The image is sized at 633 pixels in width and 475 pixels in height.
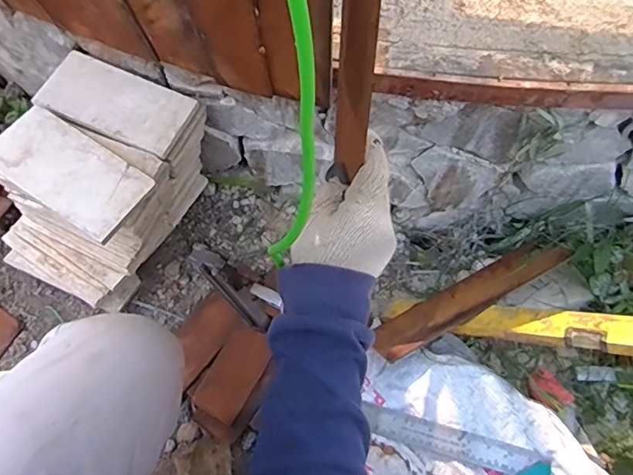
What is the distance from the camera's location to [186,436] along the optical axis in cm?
76.3

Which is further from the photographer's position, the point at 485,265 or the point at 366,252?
the point at 485,265

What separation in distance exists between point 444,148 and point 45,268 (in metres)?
0.646

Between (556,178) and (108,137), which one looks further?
(556,178)

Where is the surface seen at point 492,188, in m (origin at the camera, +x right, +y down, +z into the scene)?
(0.278, -0.077, 0.792)

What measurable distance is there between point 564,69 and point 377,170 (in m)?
0.319

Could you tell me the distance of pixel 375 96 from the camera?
62.3 centimetres

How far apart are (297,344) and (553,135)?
0.458 meters

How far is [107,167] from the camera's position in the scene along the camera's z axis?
0.632 metres

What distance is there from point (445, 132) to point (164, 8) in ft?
1.246

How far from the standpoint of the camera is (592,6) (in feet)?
2.047

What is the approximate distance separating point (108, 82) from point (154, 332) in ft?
1.274

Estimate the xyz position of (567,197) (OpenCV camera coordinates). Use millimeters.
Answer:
(399, -64, 797)

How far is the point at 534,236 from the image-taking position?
846mm

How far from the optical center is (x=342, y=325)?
406 millimetres

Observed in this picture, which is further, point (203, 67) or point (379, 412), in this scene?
point (379, 412)

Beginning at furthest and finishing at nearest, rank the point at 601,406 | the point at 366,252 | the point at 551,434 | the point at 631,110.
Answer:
1. the point at 601,406
2. the point at 551,434
3. the point at 631,110
4. the point at 366,252

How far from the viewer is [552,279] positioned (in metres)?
0.792

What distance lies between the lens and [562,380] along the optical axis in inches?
31.31

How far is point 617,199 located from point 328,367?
637 mm

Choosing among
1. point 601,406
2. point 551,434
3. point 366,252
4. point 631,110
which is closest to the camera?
point 366,252

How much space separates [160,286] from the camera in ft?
2.788

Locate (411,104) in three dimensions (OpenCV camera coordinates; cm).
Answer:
(11.9, -16.6, 62.8)
